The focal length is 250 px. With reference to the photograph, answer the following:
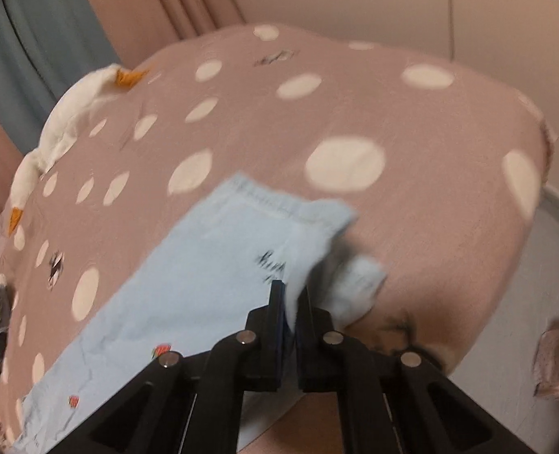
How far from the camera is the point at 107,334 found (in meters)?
0.172

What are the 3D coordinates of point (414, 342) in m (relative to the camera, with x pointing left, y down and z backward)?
(-0.076, 0.067, -0.117)

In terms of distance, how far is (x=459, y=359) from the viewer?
10.0 cm

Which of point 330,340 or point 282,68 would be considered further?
point 282,68

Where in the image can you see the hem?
(275, 203)

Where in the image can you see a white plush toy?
[63, 122]

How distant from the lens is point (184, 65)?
52.4cm

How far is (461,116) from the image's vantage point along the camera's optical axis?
0.191 metres

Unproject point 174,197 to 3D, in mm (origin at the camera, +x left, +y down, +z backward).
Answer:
(119, -32, -263)

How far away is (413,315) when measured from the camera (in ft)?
0.411

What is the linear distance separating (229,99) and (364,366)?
0.424 meters

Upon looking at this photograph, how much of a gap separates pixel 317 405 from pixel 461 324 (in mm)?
97

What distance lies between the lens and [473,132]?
0.175 m

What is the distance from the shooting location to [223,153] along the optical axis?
27.7cm

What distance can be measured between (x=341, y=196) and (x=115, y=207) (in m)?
0.323

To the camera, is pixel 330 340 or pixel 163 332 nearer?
pixel 330 340

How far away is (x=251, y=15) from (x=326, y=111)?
1365mm

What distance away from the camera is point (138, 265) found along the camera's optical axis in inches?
8.79

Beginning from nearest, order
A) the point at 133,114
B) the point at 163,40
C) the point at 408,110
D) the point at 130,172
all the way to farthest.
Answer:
the point at 408,110 < the point at 130,172 < the point at 133,114 < the point at 163,40
